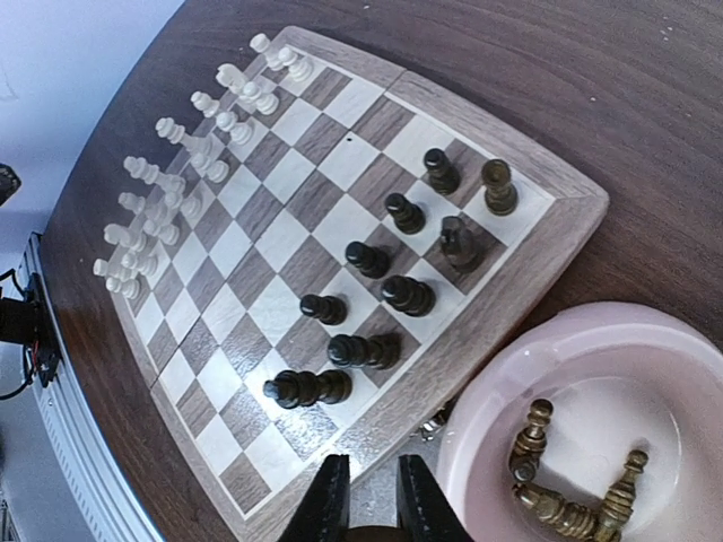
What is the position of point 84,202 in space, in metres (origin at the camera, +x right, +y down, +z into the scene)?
(-0.387, -0.089, 0.421)

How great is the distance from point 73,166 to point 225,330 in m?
0.502

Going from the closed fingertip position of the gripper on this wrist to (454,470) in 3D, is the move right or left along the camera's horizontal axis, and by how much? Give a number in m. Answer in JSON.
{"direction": "right", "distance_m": 0.033}

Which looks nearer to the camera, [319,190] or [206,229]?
[319,190]

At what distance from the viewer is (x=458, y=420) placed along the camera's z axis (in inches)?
5.90

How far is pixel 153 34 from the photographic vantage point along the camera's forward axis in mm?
473

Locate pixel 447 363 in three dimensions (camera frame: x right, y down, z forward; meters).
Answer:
(0.037, 0.044, 0.171)

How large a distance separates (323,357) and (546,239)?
0.126 metres

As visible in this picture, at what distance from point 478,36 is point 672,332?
22.8cm

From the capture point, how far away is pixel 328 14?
303mm

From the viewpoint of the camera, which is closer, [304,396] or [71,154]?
[304,396]

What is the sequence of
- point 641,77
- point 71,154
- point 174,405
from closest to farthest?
point 641,77, point 174,405, point 71,154

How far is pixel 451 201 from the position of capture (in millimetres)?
188

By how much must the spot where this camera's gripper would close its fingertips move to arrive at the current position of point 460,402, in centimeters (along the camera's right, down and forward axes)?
(4.0, 0.6, 7.1)

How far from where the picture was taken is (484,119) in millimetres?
189

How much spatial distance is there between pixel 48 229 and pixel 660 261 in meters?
0.748

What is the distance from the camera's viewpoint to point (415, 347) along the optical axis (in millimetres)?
179

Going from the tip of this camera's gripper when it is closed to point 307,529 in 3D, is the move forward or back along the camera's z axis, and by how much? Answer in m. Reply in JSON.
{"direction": "back", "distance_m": 0.032}

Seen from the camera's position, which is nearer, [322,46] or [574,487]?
[574,487]

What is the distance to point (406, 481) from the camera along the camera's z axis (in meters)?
0.079

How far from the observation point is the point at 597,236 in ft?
0.578

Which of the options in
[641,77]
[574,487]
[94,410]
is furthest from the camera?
[94,410]

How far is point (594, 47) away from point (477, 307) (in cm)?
19.5

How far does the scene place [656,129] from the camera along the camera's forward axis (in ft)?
0.560

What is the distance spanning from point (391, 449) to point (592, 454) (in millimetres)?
101

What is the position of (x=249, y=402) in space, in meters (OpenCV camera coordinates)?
(-0.069, 0.079, 0.209)

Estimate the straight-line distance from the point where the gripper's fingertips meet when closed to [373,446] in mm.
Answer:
89
